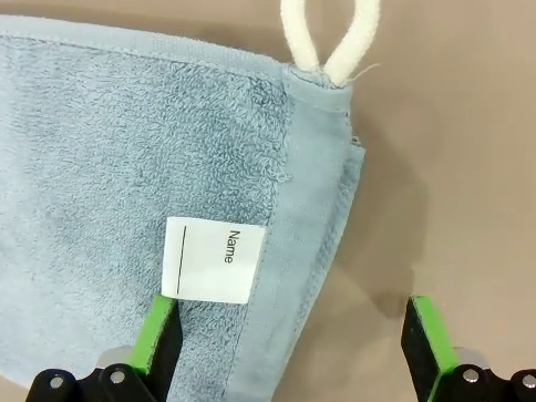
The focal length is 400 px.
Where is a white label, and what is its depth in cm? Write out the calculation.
Pixel: (212, 256)
Opposite edges: (164, 256), (256, 266)
Size in the image = √((256 - 164)² + (266 - 256)²) = 93 px
Physical size ≈ 3.3 cm
Depth = focal length × physical size / size in the image = 400 × 3.3 / 93 = 14.2 cm
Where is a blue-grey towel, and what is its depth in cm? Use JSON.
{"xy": [86, 133], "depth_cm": 12.3}
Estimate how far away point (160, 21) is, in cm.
11.4
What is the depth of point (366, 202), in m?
0.134
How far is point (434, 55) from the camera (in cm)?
11.9
